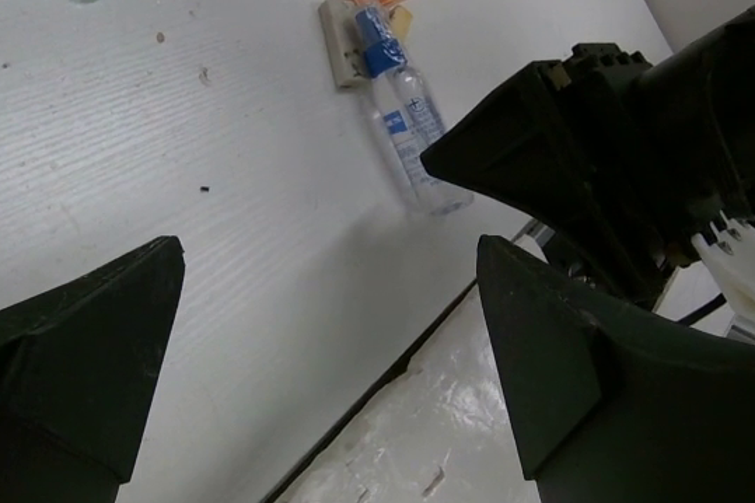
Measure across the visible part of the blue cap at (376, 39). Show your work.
Physical size: about 3.8 cm
Edges: (363, 9), (389, 68)
Size in the image = sqrt((389 - 363)^2 + (68 - 9)^2) = 64 px
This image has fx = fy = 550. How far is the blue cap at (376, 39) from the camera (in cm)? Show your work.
Depth = focal length * physical size / size in the image = 550 * 3.8 / 64 = 32.7 cm
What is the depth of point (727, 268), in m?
0.19
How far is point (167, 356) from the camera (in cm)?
23.3
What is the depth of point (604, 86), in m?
0.20
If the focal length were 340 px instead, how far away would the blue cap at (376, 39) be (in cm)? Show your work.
Depth = focal length * physical size / size in the image = 340 * 3.8 / 64 = 20.2 cm
